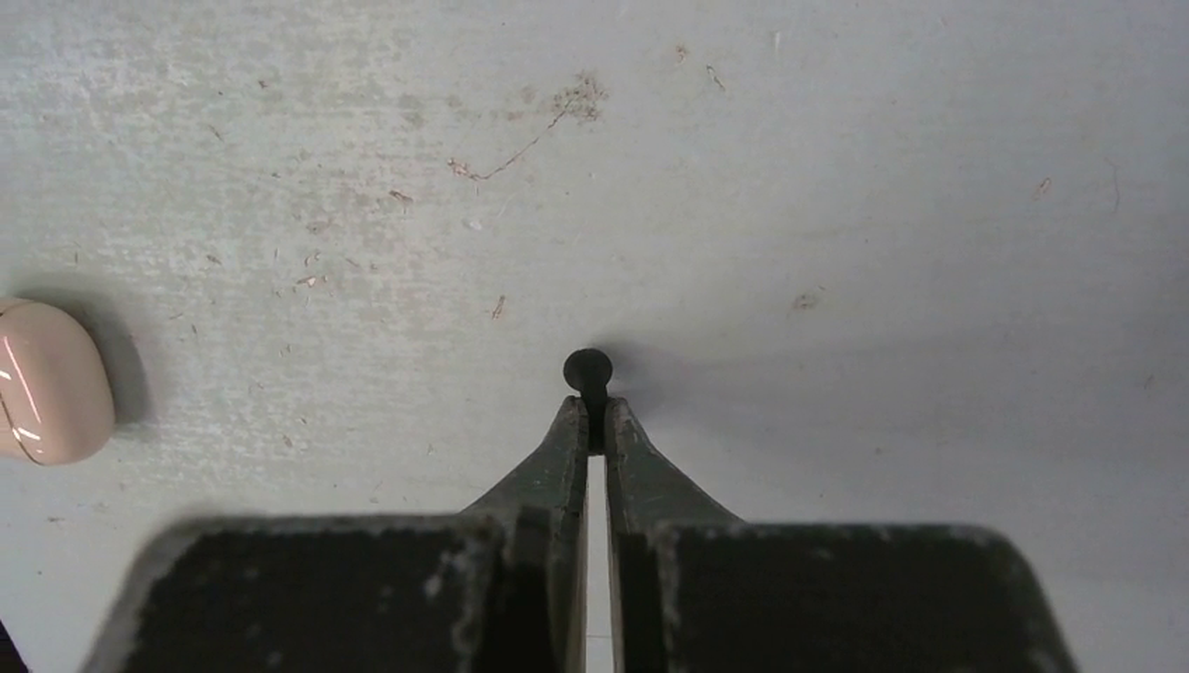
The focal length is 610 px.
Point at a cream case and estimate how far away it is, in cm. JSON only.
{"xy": [51, 400], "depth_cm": 17.5}
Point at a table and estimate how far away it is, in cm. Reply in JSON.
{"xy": [868, 168], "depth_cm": 13.2}
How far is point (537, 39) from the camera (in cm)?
13.3
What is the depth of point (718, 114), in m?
0.133
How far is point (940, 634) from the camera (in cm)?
3.0
